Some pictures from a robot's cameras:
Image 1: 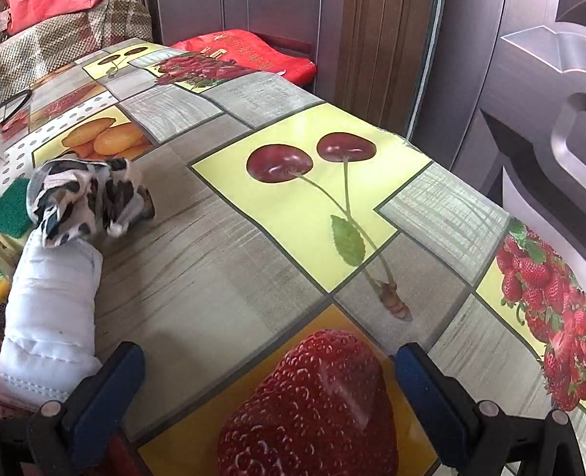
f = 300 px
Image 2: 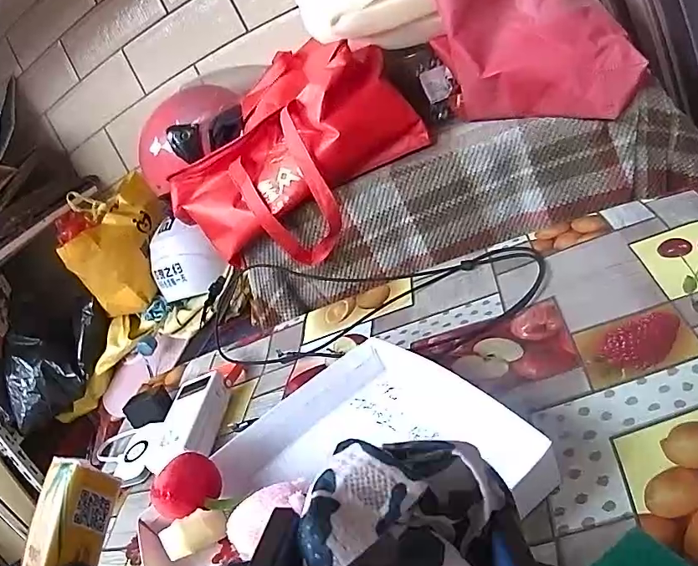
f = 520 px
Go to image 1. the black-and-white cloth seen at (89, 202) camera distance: 4 inches.
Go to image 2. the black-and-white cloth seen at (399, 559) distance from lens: 3 inches.
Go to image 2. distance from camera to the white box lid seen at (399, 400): 19 inches.
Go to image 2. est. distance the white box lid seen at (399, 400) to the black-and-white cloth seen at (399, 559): 15 inches.
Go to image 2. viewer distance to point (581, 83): 23 inches.
